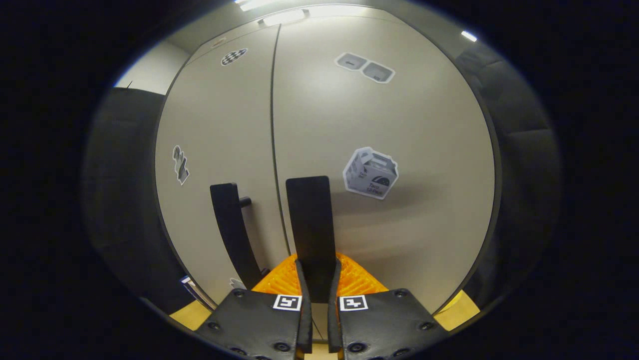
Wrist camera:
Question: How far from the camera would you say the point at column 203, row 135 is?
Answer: Its depth is about 5.7in.

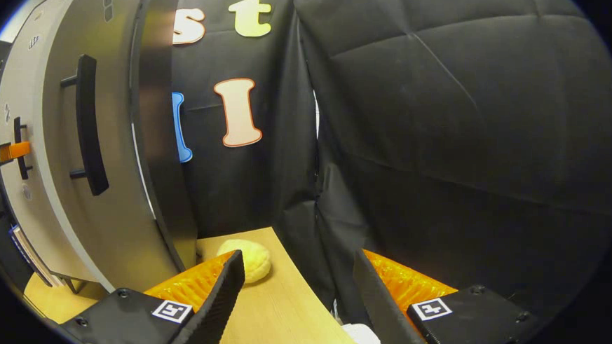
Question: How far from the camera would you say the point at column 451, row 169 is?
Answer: Its depth is about 15.6in.

